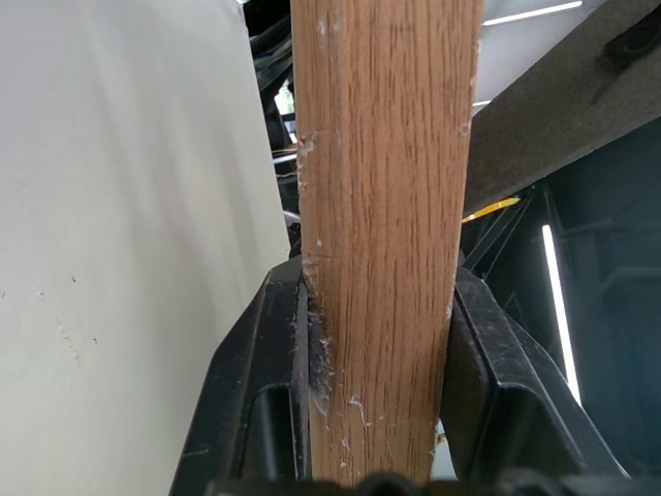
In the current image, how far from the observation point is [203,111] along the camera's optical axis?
329 mm

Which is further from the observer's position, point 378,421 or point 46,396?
point 46,396

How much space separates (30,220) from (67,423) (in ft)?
0.259

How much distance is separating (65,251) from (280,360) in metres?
0.147

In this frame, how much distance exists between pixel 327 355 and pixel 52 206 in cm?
14.6

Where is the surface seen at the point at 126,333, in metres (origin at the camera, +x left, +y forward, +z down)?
(0.100, 0.199, 0.041)

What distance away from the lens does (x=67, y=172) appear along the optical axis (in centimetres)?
17.3

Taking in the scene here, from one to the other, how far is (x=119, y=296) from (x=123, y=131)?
0.088 metres

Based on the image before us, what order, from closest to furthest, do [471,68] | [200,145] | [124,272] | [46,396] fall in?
[471,68] < [46,396] < [124,272] < [200,145]

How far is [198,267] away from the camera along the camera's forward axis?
0.939 ft

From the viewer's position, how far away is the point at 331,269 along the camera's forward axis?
0.237 ft

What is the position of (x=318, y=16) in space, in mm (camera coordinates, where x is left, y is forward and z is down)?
(2, 63, -37)

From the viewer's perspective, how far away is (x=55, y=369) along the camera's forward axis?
153 millimetres

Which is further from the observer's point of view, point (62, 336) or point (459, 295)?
point (62, 336)

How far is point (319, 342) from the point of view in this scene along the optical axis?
7.7 cm

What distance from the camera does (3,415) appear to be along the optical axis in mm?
130

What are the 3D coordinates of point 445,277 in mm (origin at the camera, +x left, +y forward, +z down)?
(-20, 71, 5)

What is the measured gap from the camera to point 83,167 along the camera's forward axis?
182 millimetres

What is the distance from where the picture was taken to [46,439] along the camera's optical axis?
0.145m

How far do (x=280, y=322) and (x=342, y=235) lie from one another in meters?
0.018

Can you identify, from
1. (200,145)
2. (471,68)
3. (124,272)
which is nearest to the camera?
(471,68)

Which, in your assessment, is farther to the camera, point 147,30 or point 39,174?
point 147,30
